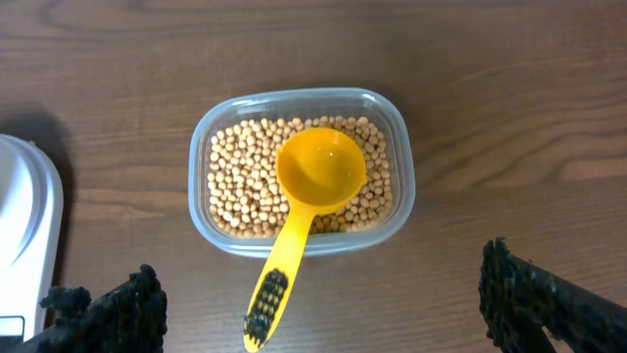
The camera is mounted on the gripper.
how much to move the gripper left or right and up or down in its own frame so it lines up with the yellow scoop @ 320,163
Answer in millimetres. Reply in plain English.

The alignment correction needed for the yellow scoop @ 320,163 in gripper coordinates is 7 mm to the right and 22 mm down.

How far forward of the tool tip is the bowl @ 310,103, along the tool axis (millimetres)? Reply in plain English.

In the gripper's forward direction, the gap from the tips to the bowl @ 310,103 measures 174 mm.

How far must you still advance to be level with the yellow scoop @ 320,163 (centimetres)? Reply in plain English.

In the gripper's forward direction, the gap from the tips to the yellow scoop @ 320,163 measures 15 cm.

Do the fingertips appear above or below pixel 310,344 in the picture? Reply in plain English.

In the picture, the fingertips are above pixel 310,344.

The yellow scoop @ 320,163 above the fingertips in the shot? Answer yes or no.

Yes.

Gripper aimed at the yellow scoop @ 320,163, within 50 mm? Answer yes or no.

yes

